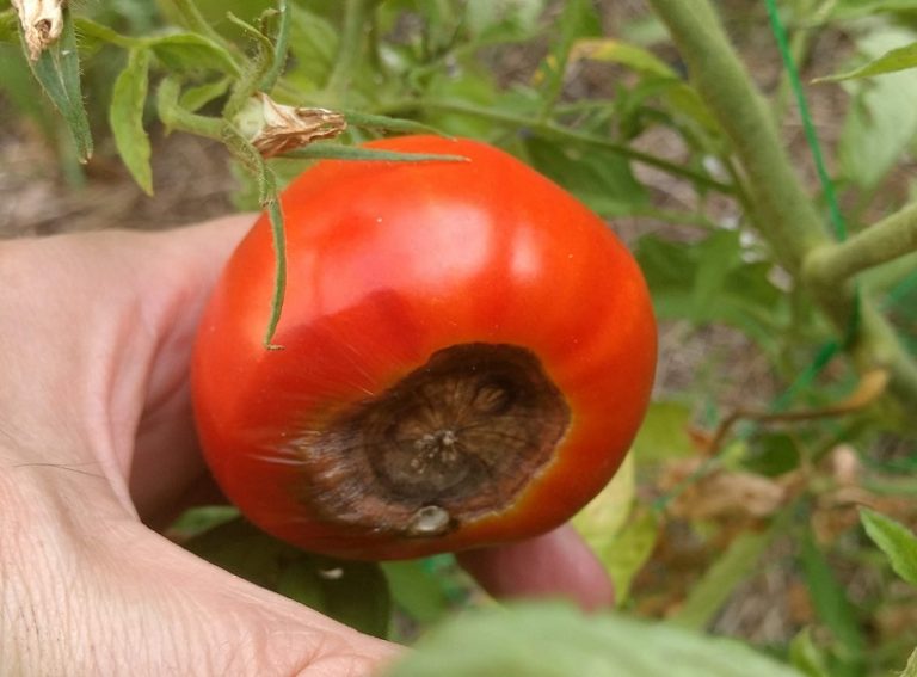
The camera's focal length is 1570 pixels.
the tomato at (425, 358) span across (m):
0.070
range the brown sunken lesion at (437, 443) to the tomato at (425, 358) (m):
0.027
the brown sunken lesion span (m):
0.044
